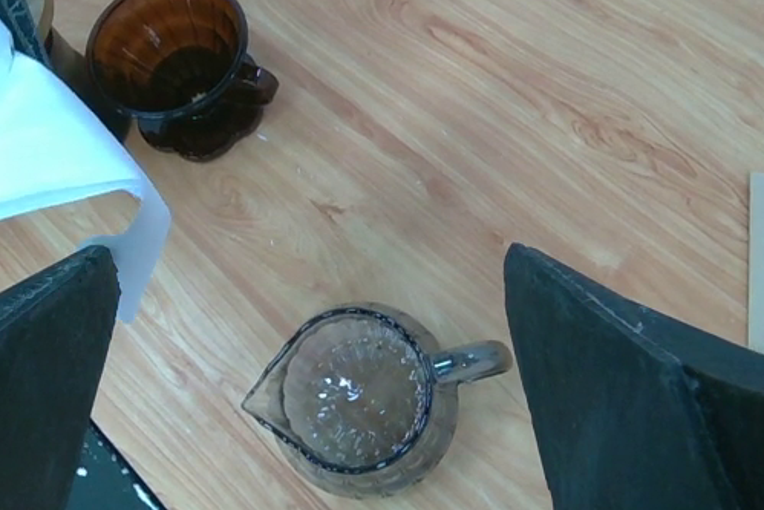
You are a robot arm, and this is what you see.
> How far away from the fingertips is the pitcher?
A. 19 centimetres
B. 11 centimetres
A.
